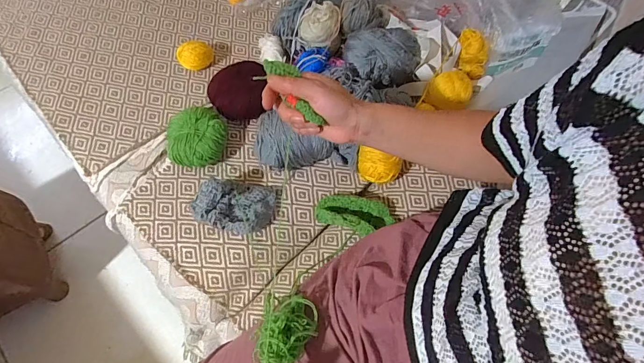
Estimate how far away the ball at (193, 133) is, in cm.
57.8
